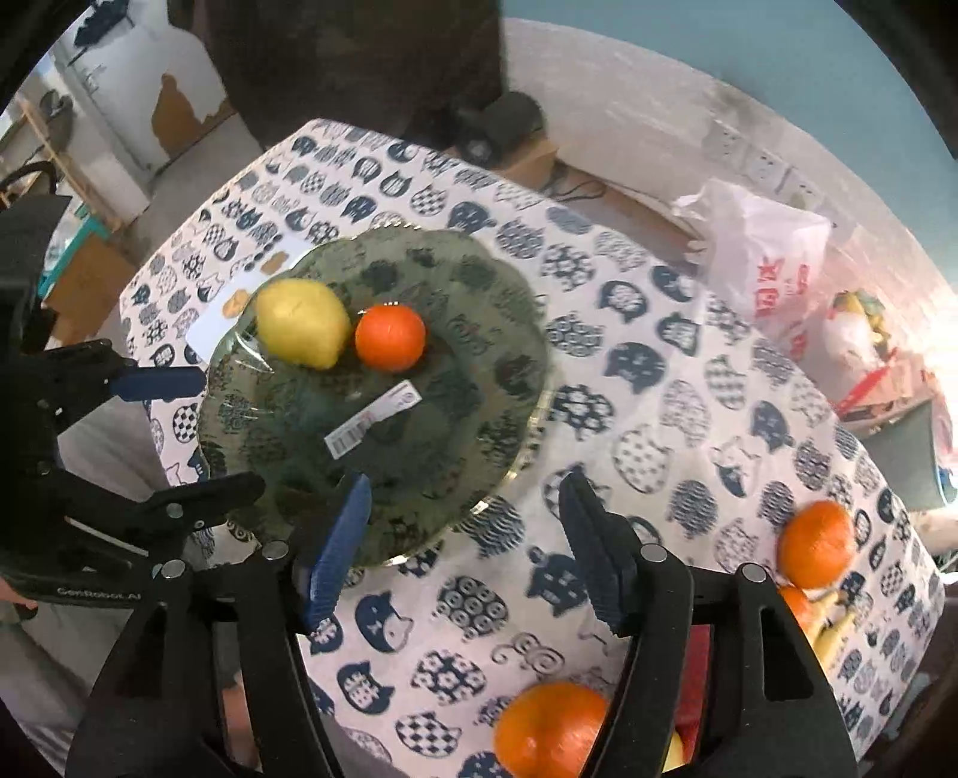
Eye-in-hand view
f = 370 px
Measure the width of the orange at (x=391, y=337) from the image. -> 48 mm.
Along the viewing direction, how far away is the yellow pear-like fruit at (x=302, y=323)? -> 235 mm.
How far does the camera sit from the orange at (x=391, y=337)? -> 231 mm.
